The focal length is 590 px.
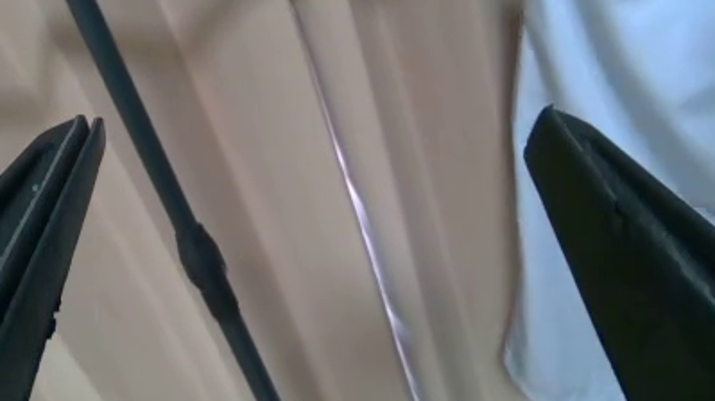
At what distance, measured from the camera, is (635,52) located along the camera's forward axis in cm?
56.3

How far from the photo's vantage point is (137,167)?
1.881ft

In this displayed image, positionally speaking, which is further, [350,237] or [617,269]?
[350,237]

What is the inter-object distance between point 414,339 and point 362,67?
43.1 cm

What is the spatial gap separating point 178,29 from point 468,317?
564mm

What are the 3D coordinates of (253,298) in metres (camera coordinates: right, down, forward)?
(-0.144, 0.132, 0.785)

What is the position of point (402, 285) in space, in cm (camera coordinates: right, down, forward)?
(5.3, 10.9, 77.6)

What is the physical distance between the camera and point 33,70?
513 mm

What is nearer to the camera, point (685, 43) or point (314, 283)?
point (685, 43)

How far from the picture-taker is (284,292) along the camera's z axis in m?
0.806

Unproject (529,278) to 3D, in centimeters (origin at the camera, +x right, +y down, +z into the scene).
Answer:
(21.8, 10.0, 80.4)

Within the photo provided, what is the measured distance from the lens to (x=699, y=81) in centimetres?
55.7

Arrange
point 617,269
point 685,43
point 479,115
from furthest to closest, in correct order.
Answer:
point 479,115, point 685,43, point 617,269

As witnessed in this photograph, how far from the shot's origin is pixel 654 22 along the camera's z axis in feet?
1.768

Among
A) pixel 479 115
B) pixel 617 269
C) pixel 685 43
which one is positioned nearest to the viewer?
pixel 617 269

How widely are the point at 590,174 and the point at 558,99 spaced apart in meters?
0.539

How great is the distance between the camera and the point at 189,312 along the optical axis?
72.7 centimetres

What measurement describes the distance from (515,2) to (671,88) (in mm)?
164

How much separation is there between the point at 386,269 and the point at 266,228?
16.1 cm

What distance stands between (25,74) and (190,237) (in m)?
0.250

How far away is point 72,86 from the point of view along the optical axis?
497 millimetres

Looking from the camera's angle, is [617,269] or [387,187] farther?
[387,187]

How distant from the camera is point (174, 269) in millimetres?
673
